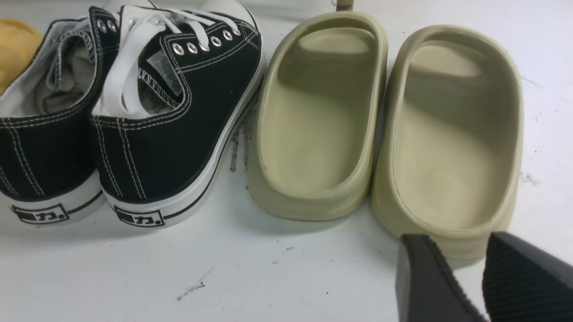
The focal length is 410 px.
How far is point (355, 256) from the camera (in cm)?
31.5
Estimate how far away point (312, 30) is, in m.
0.394
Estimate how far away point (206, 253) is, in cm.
32.3
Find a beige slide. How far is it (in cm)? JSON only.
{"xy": [452, 133], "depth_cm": 35.5}
